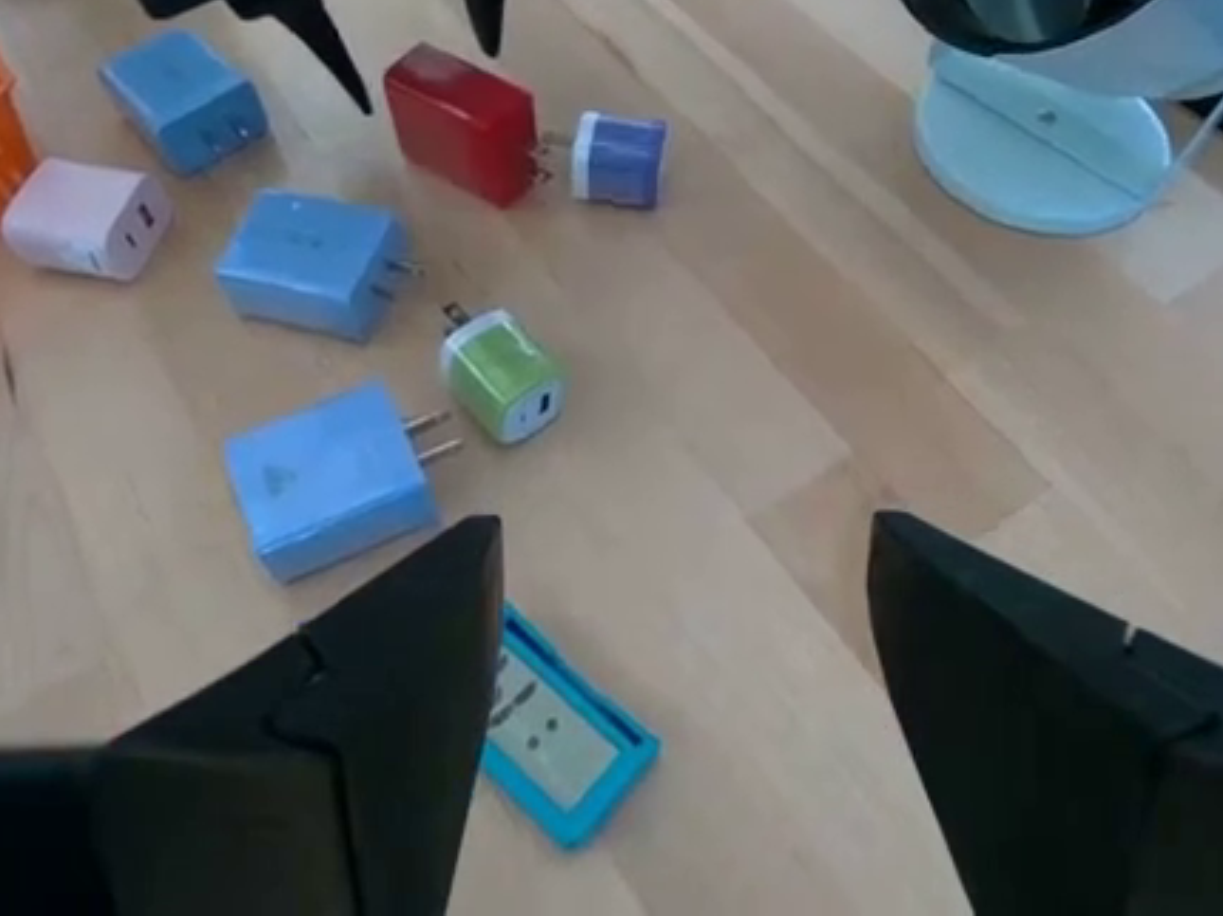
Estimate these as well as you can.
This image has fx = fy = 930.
**What's the camera's distance to the red block? Give it in inches.**
14.2 in

**Check whether the red block measures more than 0.8 in from side to side.**
Yes

**Please, the length of the red block? Give it in inches.**
2.6 in

